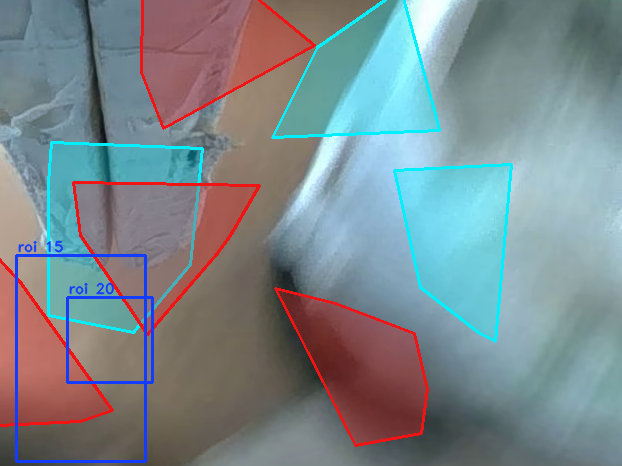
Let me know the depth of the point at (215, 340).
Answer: 0.570 m
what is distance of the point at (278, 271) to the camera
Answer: 0.581 m
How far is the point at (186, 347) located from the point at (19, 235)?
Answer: 0.167 m
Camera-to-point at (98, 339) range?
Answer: 0.555 m
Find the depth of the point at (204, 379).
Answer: 0.565 m
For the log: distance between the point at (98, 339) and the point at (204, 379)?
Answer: 0.091 m
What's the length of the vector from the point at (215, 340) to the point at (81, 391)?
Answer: 0.115 m
